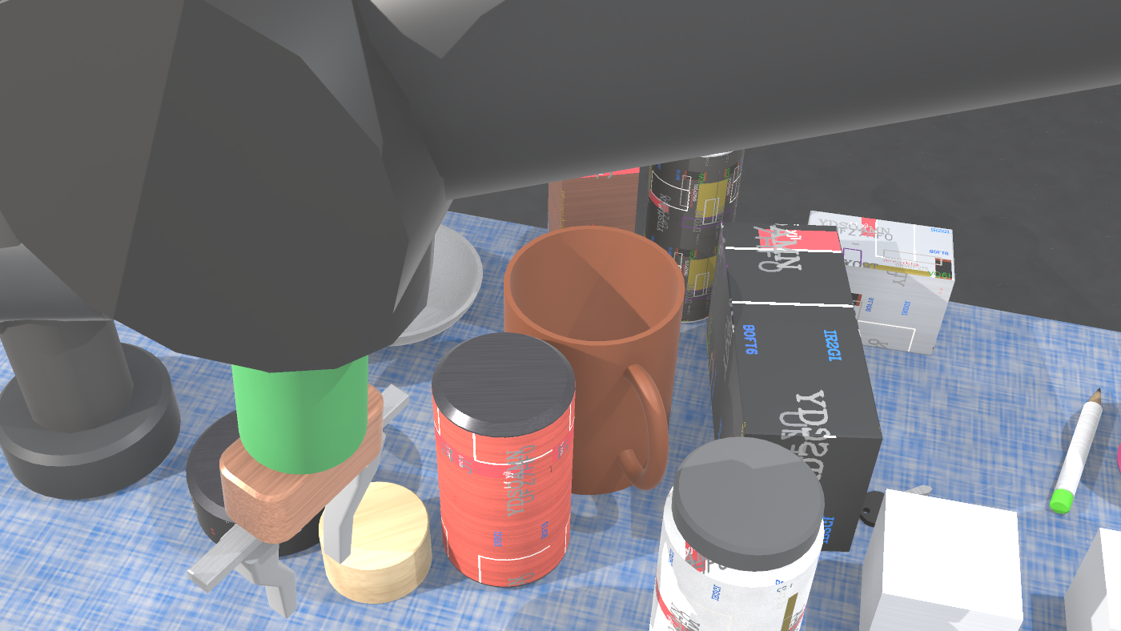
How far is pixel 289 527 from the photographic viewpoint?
0.399 m

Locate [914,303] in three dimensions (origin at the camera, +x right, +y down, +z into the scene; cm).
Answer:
(20.9, -0.7, 72.8)

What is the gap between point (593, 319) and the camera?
0.701 m

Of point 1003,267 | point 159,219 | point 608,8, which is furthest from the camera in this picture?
point 1003,267

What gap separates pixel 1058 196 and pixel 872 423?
6.401 feet

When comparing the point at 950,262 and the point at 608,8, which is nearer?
the point at 608,8

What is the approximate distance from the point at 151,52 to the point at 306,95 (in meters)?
0.031

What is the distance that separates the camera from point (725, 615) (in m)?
0.519

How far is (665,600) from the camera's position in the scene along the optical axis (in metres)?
0.545

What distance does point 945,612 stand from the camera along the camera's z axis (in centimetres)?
55.3

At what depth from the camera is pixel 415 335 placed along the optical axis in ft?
2.355

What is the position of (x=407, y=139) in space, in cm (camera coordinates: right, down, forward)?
(-3.1, -3.5, 24.9)

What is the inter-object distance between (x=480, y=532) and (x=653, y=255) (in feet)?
0.563

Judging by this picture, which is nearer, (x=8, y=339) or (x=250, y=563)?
(x=250, y=563)

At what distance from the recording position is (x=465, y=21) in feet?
0.778

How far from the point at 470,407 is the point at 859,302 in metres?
0.292

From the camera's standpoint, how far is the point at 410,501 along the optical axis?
0.625 meters
